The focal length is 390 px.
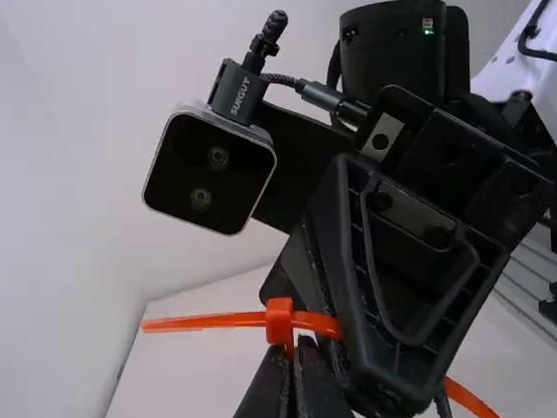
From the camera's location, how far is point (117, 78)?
79.3cm

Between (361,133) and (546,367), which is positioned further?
(546,367)

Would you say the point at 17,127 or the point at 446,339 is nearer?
the point at 446,339

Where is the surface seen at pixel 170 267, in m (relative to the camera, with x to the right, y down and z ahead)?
(-0.260, 0.142, 0.938)

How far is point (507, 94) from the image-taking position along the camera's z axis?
0.248m

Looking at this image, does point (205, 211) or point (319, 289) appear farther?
point (205, 211)

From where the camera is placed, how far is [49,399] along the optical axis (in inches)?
21.51

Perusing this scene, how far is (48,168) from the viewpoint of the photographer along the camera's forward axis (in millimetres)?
754

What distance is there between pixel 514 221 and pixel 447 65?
11.7 cm

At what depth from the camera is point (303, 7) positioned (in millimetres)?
790

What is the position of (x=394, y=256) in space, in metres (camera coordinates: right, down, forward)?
(0.038, 0.015, 0.124)

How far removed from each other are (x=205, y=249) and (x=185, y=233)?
61 millimetres

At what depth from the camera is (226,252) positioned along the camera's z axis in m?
0.941

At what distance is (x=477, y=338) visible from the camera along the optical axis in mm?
546

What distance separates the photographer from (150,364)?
0.719m

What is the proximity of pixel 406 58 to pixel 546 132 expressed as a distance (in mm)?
121

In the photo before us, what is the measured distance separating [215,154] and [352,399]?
9.7cm

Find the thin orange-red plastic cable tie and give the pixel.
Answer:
(279, 321)
